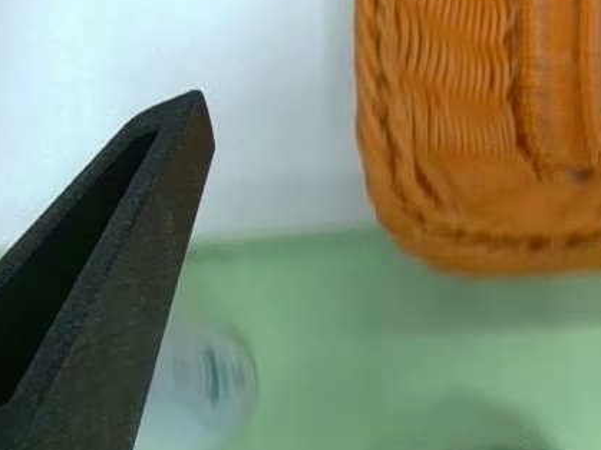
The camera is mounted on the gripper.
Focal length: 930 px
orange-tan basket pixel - (443, 75)
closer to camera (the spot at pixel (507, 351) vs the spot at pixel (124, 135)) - The spot at pixel (124, 135).
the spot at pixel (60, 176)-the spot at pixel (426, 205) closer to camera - The spot at pixel (426, 205).
